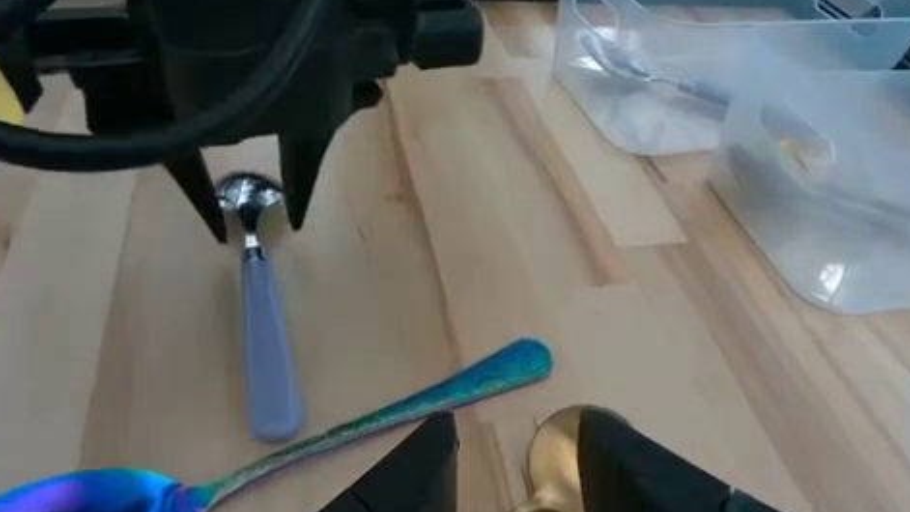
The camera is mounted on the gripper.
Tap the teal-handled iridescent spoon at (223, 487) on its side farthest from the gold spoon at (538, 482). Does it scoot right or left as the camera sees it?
right
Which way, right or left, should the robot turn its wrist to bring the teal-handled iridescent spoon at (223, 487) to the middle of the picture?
left
